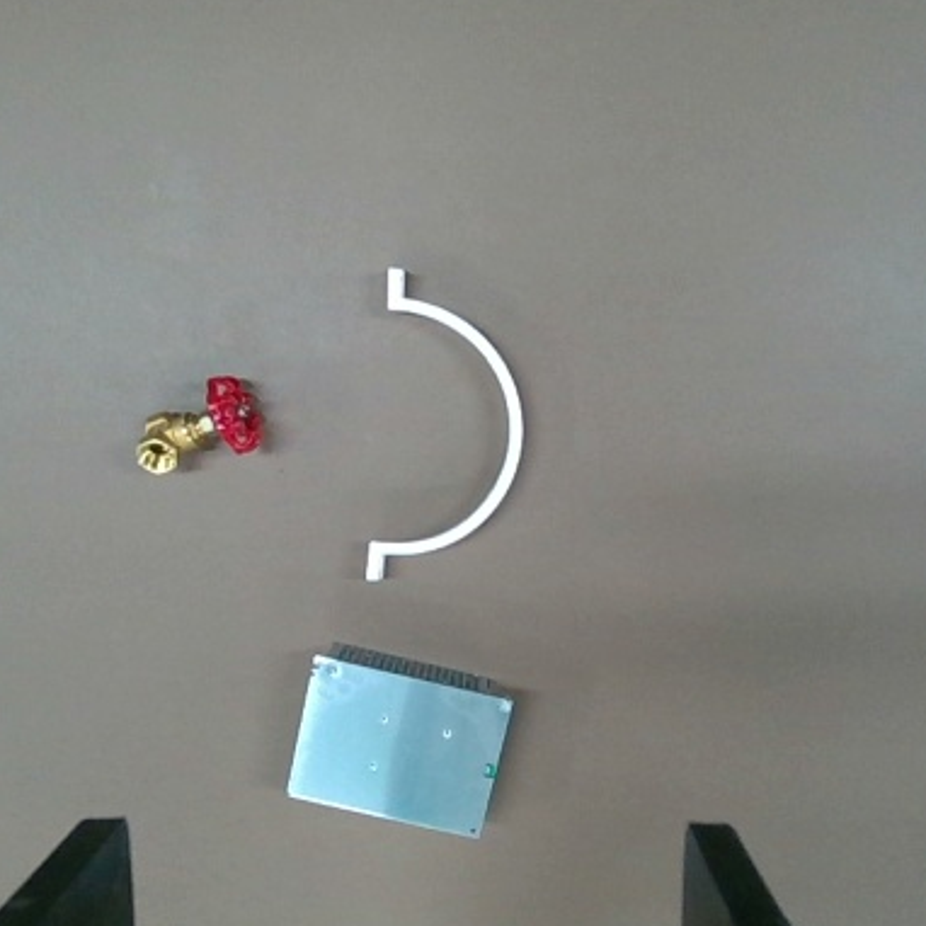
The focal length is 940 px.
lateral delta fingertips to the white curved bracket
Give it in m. 0.05 left
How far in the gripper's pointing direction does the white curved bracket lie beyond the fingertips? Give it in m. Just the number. 0.44
